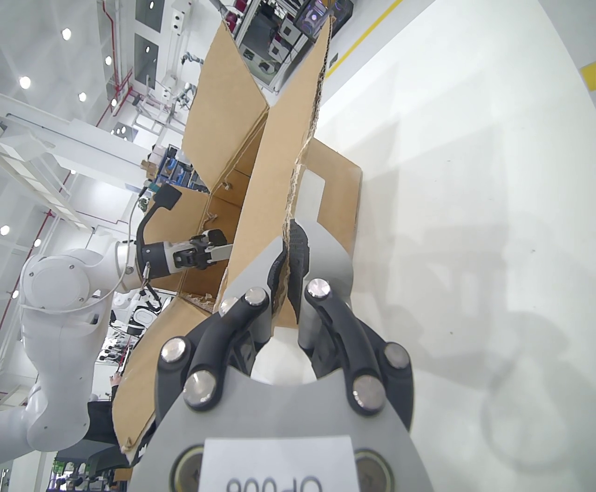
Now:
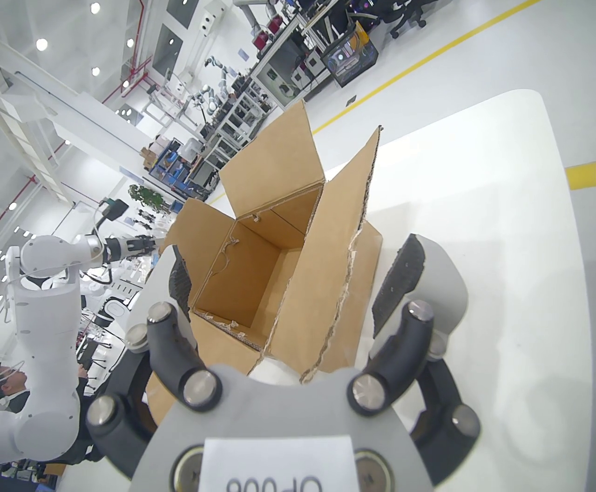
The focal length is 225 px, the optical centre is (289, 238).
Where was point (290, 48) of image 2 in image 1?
[261, 22]
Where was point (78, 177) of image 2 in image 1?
[91, 203]
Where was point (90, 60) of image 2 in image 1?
[75, 87]
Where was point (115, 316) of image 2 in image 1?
[145, 323]
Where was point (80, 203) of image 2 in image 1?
[98, 227]
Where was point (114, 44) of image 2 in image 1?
[94, 65]
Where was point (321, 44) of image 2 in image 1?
[291, 10]
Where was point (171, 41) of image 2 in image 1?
[147, 49]
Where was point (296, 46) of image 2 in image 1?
[268, 18]
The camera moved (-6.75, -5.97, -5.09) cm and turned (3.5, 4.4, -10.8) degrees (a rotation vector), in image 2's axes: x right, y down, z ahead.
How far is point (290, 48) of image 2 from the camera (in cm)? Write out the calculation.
In image 1: (261, 22)
Lens distortion: too large to triangulate
Estimated depth ≈ 317.4 cm
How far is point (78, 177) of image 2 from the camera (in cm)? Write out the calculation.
In image 1: (91, 203)
Lens distortion: too large to triangulate
Estimated depth ≈ 639.2 cm
